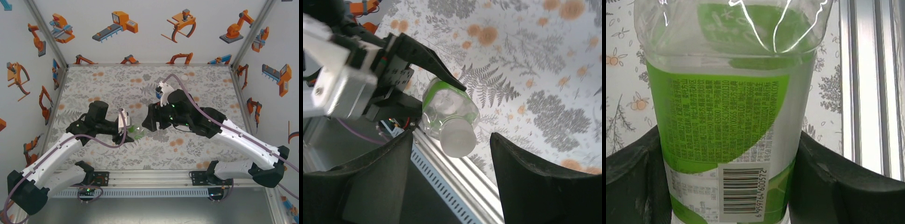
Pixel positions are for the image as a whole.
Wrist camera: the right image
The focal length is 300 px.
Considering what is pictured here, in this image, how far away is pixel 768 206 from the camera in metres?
0.113

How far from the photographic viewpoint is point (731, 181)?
102 mm

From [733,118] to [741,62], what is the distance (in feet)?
0.061

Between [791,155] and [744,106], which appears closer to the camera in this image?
[744,106]

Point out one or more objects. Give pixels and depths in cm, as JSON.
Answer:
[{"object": "green-labelled bottle", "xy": [730, 93], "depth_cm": 8.0}]

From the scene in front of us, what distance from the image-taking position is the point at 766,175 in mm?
102

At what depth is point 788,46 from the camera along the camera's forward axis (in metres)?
0.074

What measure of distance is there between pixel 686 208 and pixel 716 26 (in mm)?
72

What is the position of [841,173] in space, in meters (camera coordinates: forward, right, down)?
(0.084, 0.023, 0.016)

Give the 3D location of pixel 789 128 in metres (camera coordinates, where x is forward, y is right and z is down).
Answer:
(0.093, 0.010, 0.005)

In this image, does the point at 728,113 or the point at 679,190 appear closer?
the point at 728,113

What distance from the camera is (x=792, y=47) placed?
0.074 metres

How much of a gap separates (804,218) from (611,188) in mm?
63

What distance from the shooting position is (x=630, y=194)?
8.0cm

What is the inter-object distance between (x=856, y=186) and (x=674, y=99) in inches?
2.01

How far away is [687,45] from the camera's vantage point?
0.072 metres

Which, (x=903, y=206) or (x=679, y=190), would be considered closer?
(x=903, y=206)

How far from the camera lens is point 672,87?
3.13 inches
